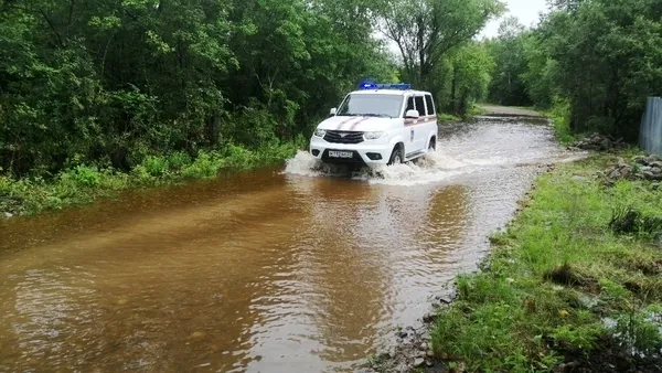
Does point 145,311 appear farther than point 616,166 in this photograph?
No

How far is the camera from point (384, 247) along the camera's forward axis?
22.1ft

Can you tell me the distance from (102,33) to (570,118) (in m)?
19.3

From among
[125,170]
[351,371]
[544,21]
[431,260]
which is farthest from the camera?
[544,21]

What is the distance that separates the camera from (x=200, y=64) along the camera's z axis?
12.8 m

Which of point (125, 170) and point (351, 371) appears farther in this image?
point (125, 170)

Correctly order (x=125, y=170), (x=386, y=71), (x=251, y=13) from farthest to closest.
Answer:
(x=386, y=71) > (x=251, y=13) > (x=125, y=170)

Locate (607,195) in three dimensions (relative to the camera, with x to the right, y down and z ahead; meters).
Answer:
(4.88, 0.17, 9.12)

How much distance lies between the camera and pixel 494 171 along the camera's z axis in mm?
13453

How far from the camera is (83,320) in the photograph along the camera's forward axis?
14.8 ft

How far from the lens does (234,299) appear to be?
16.5ft

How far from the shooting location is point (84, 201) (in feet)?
29.0

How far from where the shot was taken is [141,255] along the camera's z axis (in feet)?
20.6

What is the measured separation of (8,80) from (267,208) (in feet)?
18.6

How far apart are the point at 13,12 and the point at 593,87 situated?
60.0 feet

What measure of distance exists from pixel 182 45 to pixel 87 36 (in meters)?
2.04

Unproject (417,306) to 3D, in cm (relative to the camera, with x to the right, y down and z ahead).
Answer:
(83, 115, 497)

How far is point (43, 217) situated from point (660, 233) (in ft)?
28.7

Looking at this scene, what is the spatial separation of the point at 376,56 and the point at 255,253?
14.7 m

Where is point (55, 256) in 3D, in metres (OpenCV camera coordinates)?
(-3.29, 0.84, 6.18)

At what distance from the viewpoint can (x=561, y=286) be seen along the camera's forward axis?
5199 mm

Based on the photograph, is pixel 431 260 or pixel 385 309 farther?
pixel 431 260

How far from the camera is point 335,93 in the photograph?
58.5 feet
